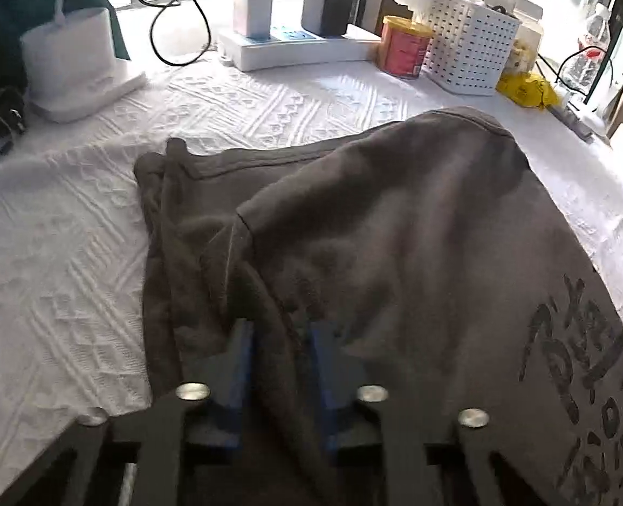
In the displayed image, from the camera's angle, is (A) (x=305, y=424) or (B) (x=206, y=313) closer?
(A) (x=305, y=424)

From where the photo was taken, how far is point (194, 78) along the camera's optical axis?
259 millimetres

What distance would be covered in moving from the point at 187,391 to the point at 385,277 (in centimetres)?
9.4

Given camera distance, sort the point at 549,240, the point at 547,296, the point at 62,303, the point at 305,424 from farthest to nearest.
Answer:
the point at 549,240
the point at 547,296
the point at 62,303
the point at 305,424

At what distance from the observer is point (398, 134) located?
0.18 metres

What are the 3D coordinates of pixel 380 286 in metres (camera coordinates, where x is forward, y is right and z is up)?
(0.138, 0.029, -0.014)

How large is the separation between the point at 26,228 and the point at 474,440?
0.718 feet

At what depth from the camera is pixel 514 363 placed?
0.12m

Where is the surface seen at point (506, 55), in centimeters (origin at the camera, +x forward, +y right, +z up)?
(30.1, 24.5, 23.7)

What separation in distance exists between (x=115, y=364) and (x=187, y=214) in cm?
7.8

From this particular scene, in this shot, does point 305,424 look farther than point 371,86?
No

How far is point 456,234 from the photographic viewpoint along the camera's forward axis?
0.527ft

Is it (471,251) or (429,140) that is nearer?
(471,251)

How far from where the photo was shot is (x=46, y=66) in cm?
17.5

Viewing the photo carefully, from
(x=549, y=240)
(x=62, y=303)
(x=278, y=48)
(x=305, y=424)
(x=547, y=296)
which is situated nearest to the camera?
(x=305, y=424)

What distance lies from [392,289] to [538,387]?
0.291 feet

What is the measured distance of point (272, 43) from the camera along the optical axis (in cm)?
27.3

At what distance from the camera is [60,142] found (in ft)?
0.59

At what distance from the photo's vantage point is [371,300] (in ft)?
0.44

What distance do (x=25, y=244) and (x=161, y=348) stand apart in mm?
107

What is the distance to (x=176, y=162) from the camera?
16.5 cm

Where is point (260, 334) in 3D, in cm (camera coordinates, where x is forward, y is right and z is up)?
(11.6, -1.8, -2.9)

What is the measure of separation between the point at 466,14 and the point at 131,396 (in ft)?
1.34
